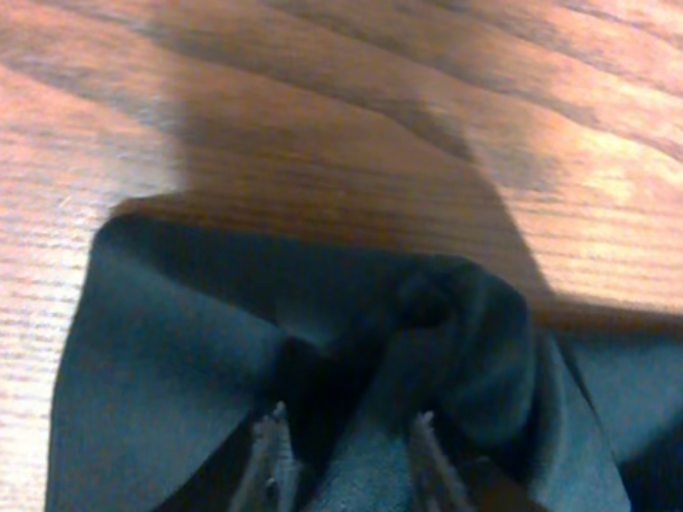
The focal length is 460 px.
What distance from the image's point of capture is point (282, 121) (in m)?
0.12

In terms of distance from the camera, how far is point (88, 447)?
125mm

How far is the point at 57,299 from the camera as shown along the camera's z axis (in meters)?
0.12

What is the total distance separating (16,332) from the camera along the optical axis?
0.396 feet

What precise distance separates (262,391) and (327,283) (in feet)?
0.11

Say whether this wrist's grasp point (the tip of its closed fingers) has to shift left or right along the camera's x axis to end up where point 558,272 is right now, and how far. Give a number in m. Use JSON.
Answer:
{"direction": "right", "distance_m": 0.065}

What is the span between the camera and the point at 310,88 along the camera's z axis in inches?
4.48

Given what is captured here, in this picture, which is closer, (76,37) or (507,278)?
(76,37)

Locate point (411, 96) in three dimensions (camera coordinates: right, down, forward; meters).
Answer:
(0.018, -0.041, 0.117)

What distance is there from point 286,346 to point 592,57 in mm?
112

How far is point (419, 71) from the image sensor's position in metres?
0.12

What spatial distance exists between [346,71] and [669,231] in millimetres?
110

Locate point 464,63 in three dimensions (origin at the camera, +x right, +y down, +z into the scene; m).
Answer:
(0.031, -0.049, 0.117)

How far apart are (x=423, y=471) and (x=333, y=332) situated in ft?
0.16

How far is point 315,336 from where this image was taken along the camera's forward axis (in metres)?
0.12

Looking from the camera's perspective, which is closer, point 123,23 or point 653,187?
point 123,23

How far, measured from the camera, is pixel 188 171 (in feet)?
0.38

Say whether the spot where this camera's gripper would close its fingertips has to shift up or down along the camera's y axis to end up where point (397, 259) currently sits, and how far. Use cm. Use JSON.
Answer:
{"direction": "up", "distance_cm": 3.3}

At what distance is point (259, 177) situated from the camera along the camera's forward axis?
0.387 feet

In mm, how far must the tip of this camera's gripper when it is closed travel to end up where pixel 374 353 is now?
30

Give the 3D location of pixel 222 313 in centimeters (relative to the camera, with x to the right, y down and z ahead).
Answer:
(-3.0, 1.5, 11.8)

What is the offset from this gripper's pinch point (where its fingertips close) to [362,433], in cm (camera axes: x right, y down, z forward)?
(0.4, 0.8, 1.4)

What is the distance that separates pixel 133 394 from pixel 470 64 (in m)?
0.12
